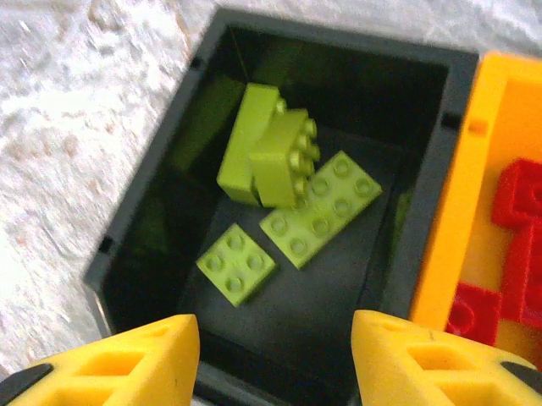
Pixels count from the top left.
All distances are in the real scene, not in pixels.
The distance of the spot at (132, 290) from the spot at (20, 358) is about 13 cm.
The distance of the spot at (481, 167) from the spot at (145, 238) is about 14 cm.
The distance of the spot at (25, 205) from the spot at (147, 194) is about 16 cm.
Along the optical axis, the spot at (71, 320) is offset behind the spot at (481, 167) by 9 cm.
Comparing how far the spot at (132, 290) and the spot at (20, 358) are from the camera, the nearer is the spot at (132, 290).
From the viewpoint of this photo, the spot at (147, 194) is 14 cm away.
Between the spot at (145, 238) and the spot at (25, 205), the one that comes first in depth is the spot at (145, 238).
